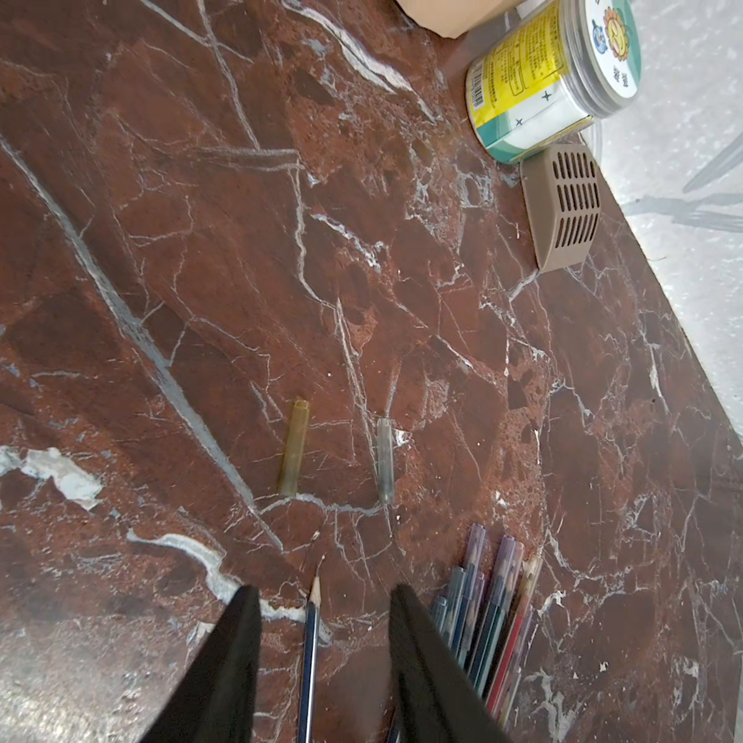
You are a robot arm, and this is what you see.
Should the TCP slide left or right to align with the yellowish cover at x=294, y=448?
Left
After a 29 cm push forward along its pointing axis, is the end effector still shy of the yellowish cover at x=294, y=448?
No
